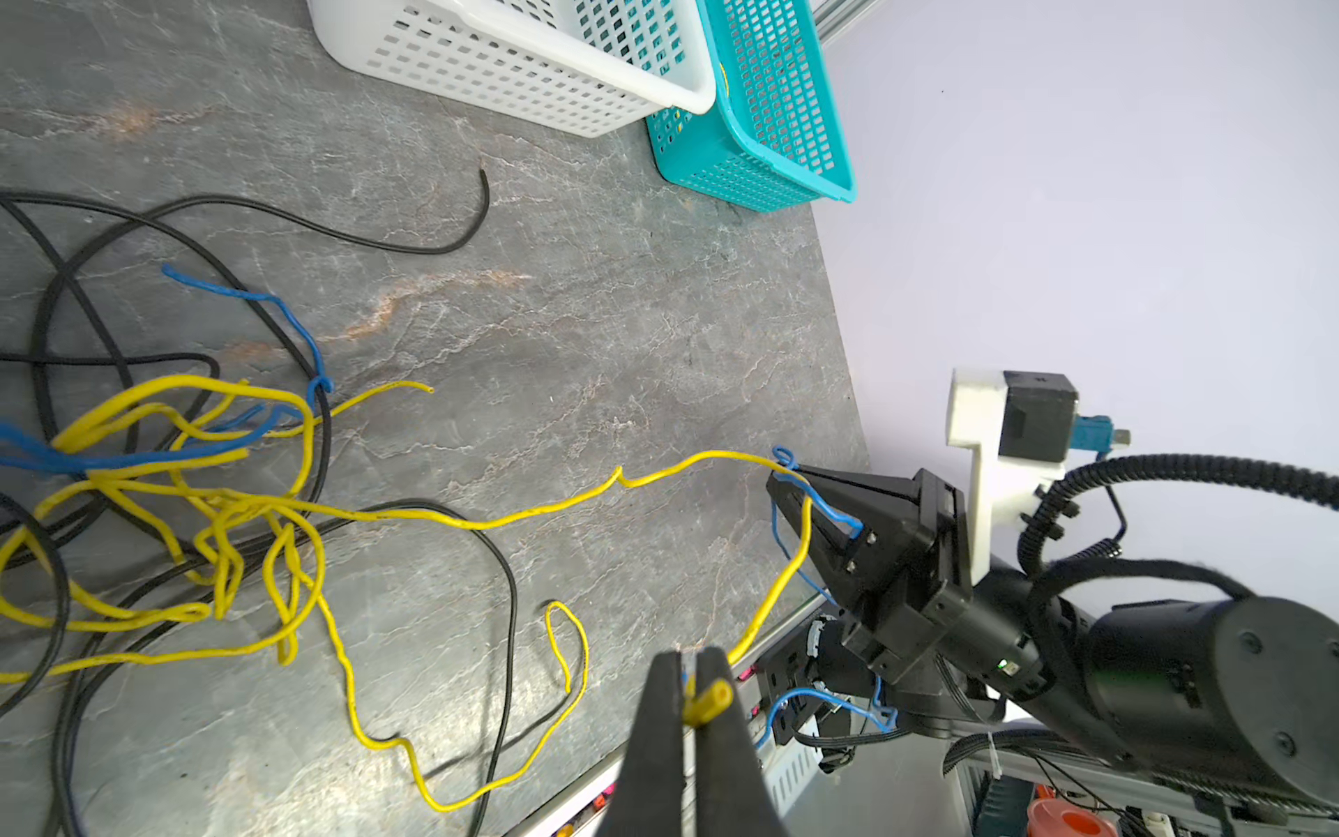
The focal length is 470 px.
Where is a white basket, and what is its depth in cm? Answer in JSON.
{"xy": [579, 65], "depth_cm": 25.4}
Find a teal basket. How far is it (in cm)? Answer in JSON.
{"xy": [760, 152], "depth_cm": 38.8}
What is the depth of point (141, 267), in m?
0.194
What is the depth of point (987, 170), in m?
0.612
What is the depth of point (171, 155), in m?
0.208
